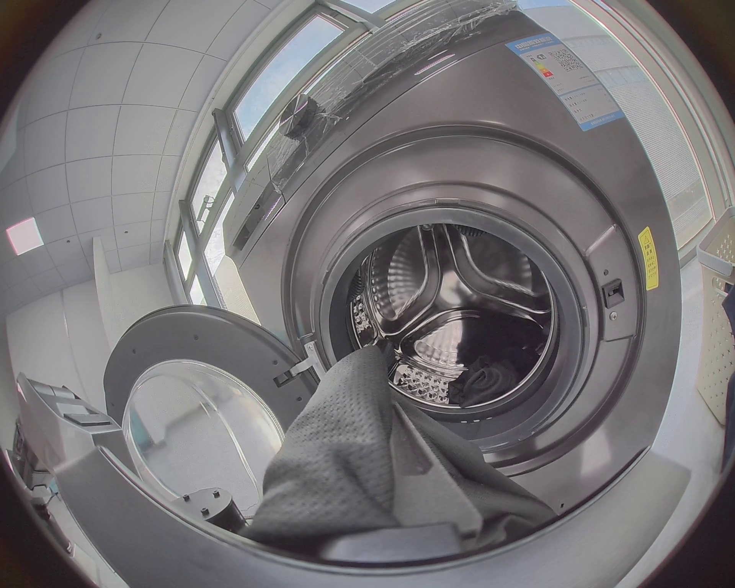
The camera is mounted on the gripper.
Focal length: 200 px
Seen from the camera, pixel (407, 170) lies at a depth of 0.167 m.
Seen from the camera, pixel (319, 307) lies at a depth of 0.268 m.
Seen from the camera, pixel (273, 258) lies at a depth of 0.283 m.
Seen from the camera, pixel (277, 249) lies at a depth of 0.273 m.
